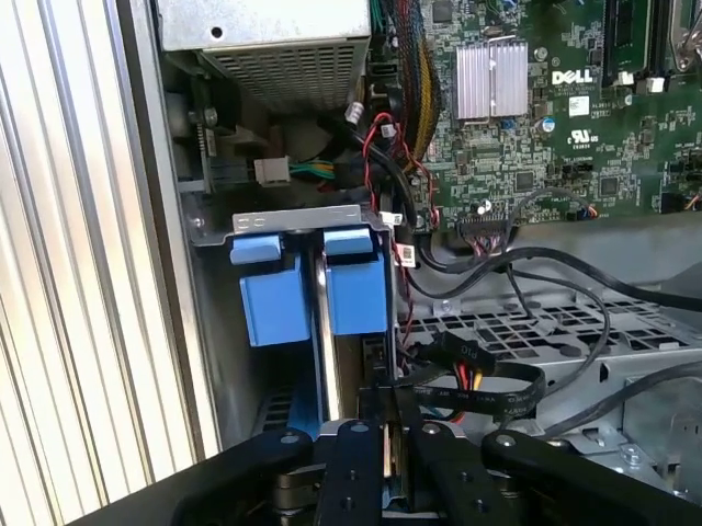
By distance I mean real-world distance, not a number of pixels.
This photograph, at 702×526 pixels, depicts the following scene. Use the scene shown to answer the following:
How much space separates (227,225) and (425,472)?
0.115 metres

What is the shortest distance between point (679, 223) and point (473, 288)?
6.19 inches

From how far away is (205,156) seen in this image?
0.510ft

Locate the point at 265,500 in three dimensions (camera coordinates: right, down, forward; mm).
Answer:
(-19, 52, 96)

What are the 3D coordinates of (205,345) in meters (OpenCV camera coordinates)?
(-0.050, 0.027, 0.151)

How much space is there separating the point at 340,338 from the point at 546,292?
209mm

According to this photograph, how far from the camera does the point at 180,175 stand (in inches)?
5.57

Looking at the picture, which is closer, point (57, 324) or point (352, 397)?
point (352, 397)

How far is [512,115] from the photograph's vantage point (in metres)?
0.274

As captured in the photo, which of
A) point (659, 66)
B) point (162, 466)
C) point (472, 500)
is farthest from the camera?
point (162, 466)

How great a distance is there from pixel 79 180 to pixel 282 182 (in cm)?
17.7

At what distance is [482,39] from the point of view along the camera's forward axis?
10.47 inches

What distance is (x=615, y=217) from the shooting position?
30.8 cm

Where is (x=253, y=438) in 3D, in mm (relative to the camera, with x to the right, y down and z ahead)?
(-23, 40, 102)

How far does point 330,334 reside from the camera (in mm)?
165

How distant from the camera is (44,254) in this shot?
30.1 centimetres

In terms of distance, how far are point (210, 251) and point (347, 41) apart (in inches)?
3.22

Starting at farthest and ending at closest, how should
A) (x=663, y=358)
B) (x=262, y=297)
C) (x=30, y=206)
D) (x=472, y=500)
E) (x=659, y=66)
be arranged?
(x=30, y=206) → (x=659, y=66) → (x=663, y=358) → (x=262, y=297) → (x=472, y=500)

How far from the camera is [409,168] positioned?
231 mm

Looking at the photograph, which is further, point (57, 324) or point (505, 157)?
point (57, 324)

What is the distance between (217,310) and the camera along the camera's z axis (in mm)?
168

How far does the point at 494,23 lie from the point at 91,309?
332mm

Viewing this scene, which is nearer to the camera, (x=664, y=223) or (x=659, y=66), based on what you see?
(x=659, y=66)
